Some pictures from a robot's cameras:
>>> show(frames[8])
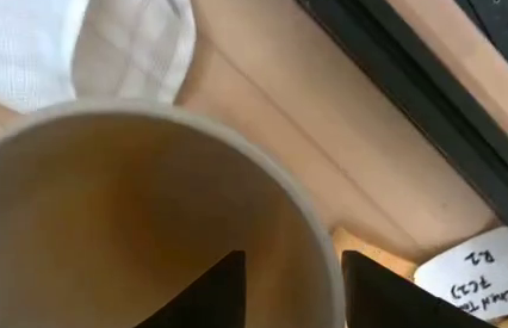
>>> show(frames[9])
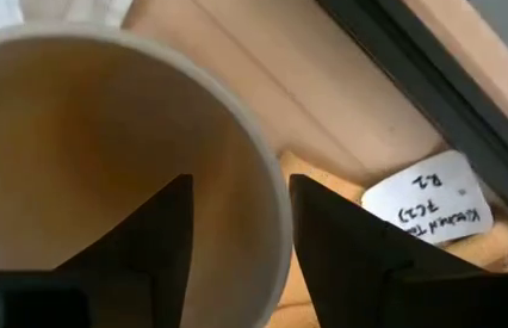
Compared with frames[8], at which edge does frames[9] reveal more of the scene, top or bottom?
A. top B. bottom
B
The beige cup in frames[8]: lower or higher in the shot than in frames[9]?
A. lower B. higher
A
